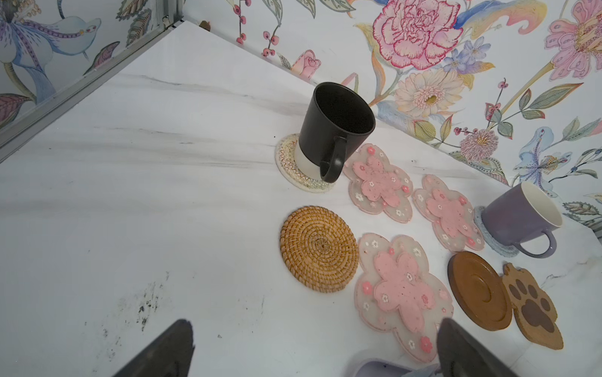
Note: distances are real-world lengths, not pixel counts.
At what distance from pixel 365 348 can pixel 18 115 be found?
486 millimetres

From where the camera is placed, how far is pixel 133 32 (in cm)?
46.5

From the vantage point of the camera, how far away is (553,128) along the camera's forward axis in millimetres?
542

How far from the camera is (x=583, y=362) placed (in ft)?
1.228

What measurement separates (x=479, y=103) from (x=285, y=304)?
1.857ft

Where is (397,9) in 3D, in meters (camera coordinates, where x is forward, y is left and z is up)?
(0.451, -0.175, 0.303)

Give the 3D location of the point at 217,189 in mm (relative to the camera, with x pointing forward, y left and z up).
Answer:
(316, 101, -1)

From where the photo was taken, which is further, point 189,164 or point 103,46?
point 103,46

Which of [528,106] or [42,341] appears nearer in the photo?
[42,341]

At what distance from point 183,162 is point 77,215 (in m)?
0.110

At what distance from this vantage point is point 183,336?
90 mm

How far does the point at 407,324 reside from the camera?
0.303 metres

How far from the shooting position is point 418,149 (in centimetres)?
54.1

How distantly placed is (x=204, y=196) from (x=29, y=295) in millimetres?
154

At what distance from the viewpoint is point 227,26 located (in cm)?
52.6

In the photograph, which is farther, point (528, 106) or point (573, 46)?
point (528, 106)

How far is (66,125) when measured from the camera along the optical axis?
29.5 centimetres

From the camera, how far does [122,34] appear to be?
0.442 meters

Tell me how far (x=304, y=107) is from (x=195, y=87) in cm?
18.2

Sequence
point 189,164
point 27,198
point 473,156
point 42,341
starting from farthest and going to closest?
point 473,156 > point 189,164 > point 27,198 > point 42,341

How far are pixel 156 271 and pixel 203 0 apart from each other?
488 mm

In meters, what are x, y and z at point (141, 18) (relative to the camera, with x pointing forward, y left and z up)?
(0.471, 0.283, 0.283)

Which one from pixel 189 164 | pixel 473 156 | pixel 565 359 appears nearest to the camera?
pixel 189 164
